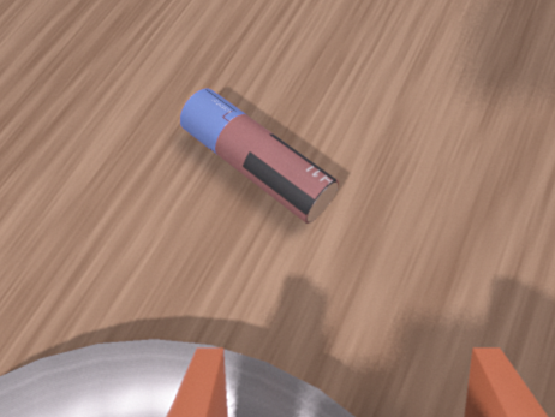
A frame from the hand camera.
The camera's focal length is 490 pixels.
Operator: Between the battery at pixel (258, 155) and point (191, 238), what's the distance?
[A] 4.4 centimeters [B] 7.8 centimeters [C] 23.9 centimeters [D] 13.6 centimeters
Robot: [A]
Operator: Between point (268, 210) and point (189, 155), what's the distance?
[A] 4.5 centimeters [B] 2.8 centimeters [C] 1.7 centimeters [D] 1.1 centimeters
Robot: [A]
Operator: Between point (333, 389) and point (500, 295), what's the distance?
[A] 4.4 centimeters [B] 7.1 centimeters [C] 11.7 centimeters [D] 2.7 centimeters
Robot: [B]
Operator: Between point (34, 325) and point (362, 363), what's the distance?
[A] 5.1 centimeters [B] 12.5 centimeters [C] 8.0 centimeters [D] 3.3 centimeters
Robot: [B]
